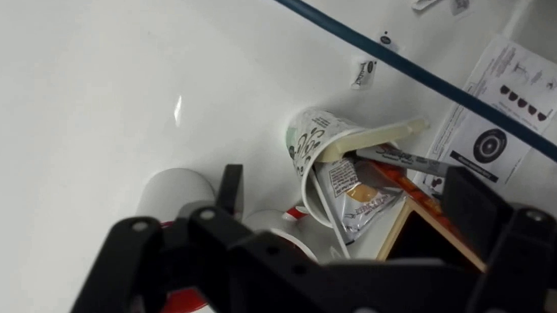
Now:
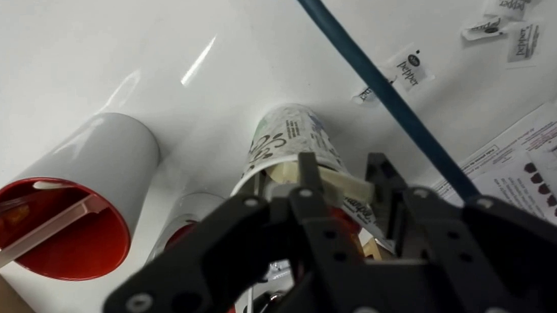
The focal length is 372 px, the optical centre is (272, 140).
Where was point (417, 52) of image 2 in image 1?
[385, 33]
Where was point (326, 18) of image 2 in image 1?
[334, 21]
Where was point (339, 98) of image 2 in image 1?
[340, 90]
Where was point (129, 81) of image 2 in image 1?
[171, 138]
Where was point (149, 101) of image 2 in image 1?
[192, 148]
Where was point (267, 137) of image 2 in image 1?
[304, 135]
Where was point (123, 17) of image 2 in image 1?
[154, 88]
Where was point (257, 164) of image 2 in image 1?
[312, 154]
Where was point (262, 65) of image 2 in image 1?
[272, 86]
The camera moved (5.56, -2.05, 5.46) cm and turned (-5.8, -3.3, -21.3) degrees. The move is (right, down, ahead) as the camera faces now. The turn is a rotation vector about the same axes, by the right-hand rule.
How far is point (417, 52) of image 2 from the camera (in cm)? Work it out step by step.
Same point in image 1: (385, 33)
Lens distortion: small
Without the rotation = (385, 33) rotated by (5.8, 3.3, 21.3) degrees = (452, 45)
Shift in x = 452 - 417 = 35 px
Pixels from centre = 452 - 272 = 180 px
Depth = (focal length · move right - pixels from centre · move ahead) / shift = (372 · 5.56 - 180 · 5.46) / 35 = (2068.32 - 982.8) / 35 = 1085.52 / 35 = 31.0 cm
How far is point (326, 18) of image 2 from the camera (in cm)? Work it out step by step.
Same point in image 1: (334, 21)
Lens distortion: small
Without the rotation = (334, 21) rotated by (5.8, 3.3, 21.3) degrees = (407, 14)
Shift in x = 407 - 326 = 81 px
Pixels from centre = 407 - 272 = 135 px
Depth = (focal length · move right - pixels from centre · move ahead) / shift = (372 · 5.56 - 135 · 5.46) / 81 = (2068.32 - 737.1) / 81 = 1331.22 / 81 = 16.4 cm
